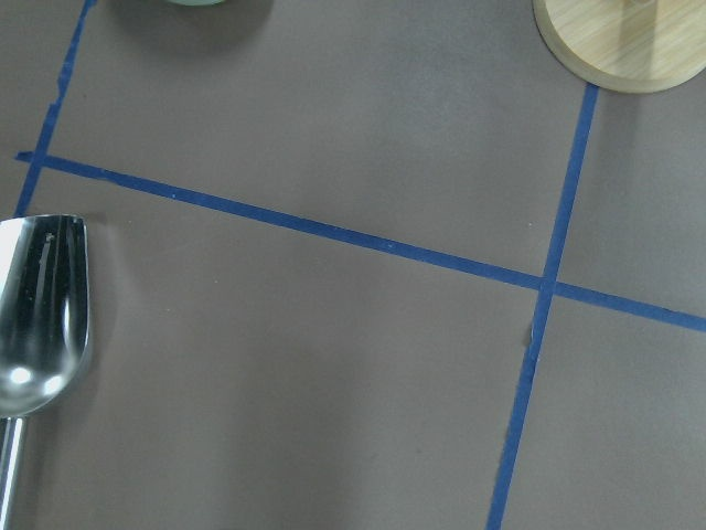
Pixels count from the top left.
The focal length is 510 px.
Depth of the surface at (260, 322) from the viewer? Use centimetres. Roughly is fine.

~38 cm.

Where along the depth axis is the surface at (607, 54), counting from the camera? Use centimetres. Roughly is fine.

~38 cm.

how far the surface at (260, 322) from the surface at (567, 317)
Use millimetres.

~226 mm.

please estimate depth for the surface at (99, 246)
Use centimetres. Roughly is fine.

~39 cm.

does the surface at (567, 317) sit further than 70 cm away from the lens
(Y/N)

N.

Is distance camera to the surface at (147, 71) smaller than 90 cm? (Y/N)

Y.

